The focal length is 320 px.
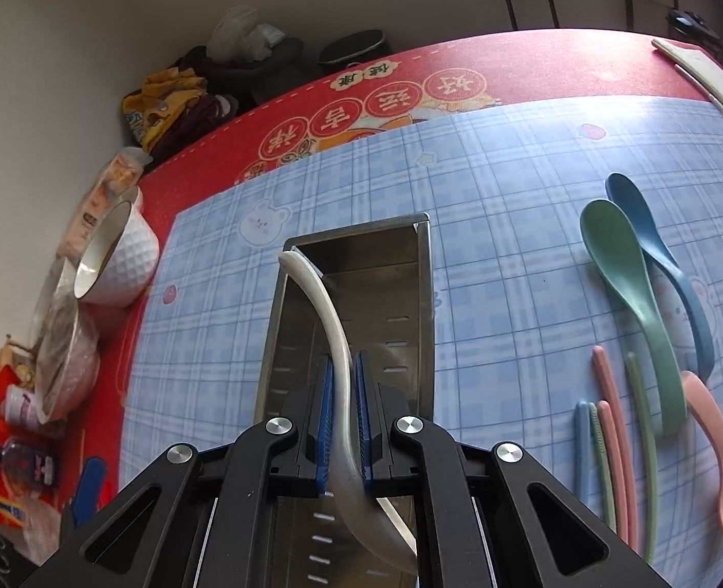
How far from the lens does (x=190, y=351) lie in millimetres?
254

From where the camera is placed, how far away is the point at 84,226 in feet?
1.452

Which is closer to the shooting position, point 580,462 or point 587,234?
point 580,462

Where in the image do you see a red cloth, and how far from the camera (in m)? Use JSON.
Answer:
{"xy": [529, 62], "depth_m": 0.260}

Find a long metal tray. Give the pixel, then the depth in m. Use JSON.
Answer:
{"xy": [401, 275], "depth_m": 0.207}

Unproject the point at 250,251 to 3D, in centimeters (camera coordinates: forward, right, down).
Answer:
(27.7, -10.1, -3.9)

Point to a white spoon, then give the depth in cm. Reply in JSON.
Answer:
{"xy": [334, 338], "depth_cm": 11.7}

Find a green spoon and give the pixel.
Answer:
[630,286]

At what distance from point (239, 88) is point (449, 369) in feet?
2.963

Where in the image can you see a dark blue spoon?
[656, 244]

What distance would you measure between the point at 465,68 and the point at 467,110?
0.323ft

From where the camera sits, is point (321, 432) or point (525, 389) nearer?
point (321, 432)

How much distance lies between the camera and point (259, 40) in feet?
2.152

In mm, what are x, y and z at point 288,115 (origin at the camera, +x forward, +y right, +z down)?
(378, -97, -244)

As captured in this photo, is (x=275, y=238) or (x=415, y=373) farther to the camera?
(x=275, y=238)

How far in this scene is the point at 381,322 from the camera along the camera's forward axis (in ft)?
0.651

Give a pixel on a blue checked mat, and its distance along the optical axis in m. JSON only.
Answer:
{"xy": [503, 234], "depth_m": 0.192}

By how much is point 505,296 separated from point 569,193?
97 millimetres

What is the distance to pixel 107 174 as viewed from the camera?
1.584 feet

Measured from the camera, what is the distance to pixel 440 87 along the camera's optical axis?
11.35 inches

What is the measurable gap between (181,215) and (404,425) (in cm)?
41.2

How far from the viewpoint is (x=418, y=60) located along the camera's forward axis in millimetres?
333

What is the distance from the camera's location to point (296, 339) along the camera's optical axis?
189 mm
